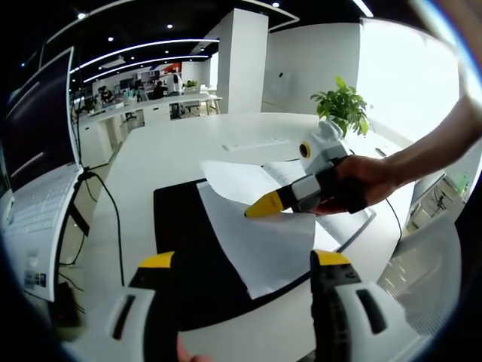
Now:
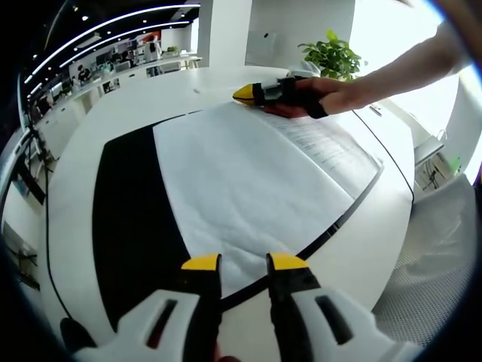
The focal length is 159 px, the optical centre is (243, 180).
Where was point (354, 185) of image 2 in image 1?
[343, 235]
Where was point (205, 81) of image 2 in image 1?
[230, 135]
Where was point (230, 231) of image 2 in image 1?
[259, 265]
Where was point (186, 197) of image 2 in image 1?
[230, 243]
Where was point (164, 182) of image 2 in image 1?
[214, 233]
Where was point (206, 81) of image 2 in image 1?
[231, 134]
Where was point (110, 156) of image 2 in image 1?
[160, 205]
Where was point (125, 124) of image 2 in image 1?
[167, 174]
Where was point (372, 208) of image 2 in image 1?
[356, 250]
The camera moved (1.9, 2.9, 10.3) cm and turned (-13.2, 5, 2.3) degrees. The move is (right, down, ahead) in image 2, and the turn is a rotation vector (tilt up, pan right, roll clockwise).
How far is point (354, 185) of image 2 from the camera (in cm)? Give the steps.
Same point in image 1: (343, 235)
Lens distortion: too large to triangulate
Depth by eye ≈ 18.3 cm
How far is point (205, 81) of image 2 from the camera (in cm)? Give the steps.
Same point in image 1: (230, 135)
Lens distortion: too large to triangulate
Depth by eye ≈ 49.8 cm
